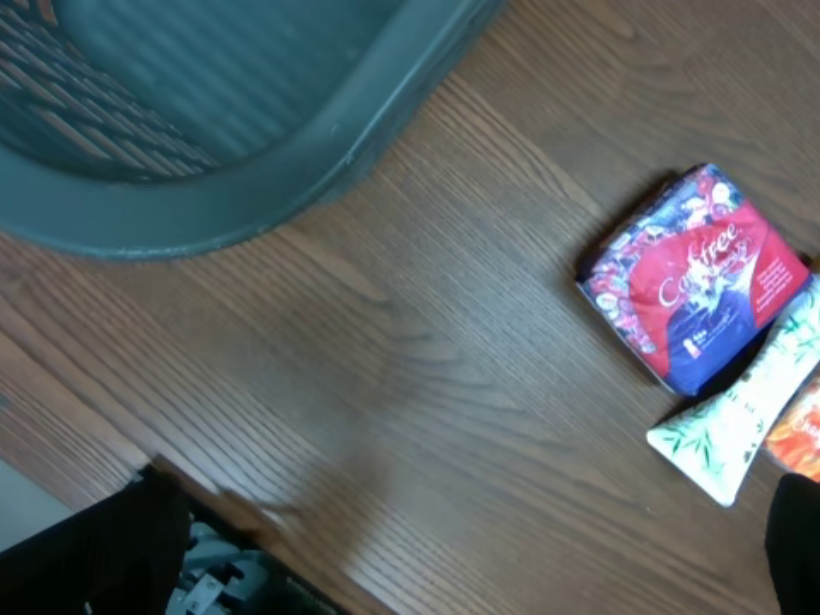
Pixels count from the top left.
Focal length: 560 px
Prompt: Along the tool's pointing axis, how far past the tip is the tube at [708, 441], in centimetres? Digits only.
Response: 25.4

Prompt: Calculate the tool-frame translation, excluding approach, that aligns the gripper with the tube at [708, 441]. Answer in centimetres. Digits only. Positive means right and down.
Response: +17.6, +19.5

